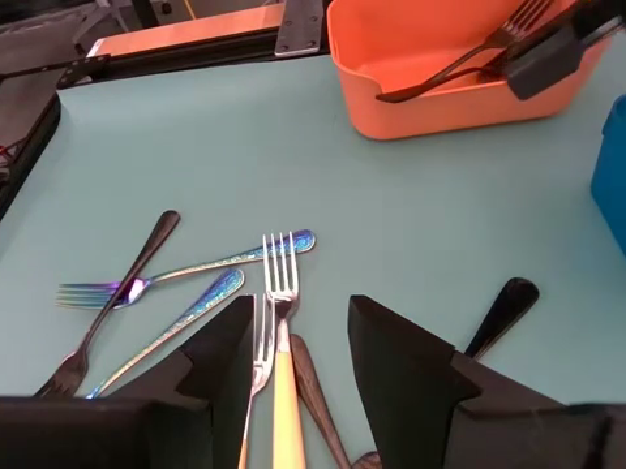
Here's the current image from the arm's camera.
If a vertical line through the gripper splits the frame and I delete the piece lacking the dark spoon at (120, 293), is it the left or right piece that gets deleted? right
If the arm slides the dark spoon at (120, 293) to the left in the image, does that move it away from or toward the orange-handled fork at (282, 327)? away from
